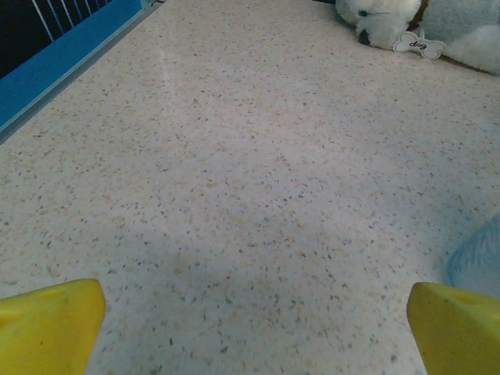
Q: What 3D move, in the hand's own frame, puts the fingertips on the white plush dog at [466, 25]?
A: Right: 8.6 inches; up: 3.2 inches; forward: 11.5 inches.
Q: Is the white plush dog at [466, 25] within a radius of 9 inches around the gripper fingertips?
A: Nope.
